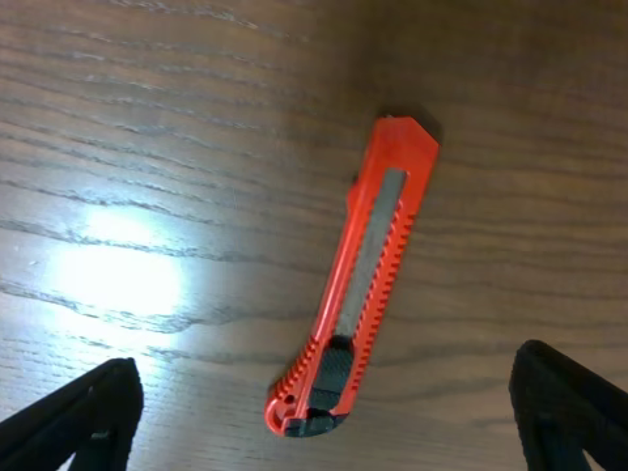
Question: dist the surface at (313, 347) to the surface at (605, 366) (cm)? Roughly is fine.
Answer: ~14 cm.

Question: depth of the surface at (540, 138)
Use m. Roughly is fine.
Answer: ~0.16 m.

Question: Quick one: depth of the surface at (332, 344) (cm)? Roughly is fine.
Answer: ~18 cm.

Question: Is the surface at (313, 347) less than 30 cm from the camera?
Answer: Yes.

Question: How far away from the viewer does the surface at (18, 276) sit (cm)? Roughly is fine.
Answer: ~17 cm.

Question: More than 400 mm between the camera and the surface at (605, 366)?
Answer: No.

